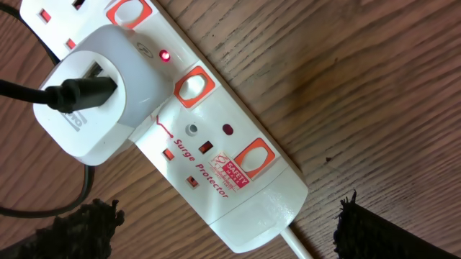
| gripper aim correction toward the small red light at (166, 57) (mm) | left by 35 and up by 53 |
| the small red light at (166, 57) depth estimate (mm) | 131 |
